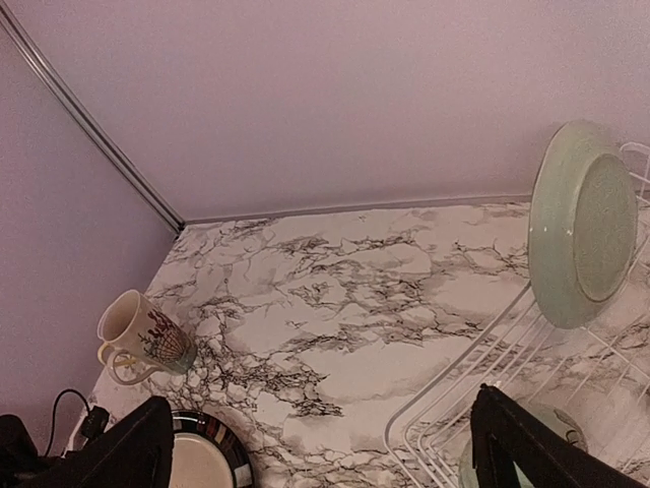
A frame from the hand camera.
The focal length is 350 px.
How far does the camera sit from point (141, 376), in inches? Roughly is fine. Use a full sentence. The range from the camera to point (141, 376) is 17in.
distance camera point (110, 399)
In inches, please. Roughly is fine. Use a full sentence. Measured from the camera, point (110, 399) is 22in away.
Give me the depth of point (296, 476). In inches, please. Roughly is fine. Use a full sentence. Seen from the camera, point (296, 476) lies at a depth of 13in.
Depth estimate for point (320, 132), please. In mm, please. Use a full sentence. Point (320, 132) is at a depth of 508mm.
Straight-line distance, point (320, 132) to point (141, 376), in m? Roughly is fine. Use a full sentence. The distance of point (320, 132) from point (141, 376) is about 0.45m.
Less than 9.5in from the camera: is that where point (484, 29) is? no
